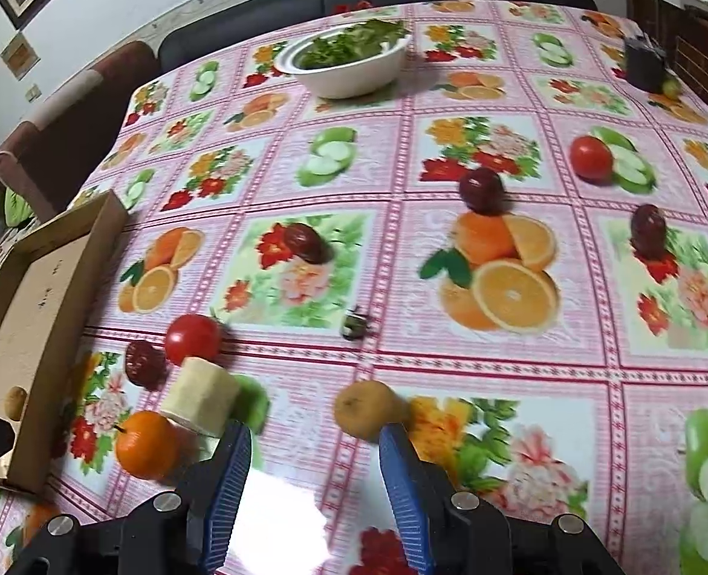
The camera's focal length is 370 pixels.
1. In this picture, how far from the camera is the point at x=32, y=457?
Looks like 6.2 inches.
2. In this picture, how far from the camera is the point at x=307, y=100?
Looks like 15.4 inches.
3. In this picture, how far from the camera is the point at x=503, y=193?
Looks like 8.4 inches.
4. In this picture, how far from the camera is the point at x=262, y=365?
Looks like 7.5 inches.
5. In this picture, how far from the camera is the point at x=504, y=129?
Looks like 10.8 inches.
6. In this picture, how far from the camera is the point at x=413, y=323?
Looks like 7.3 inches.
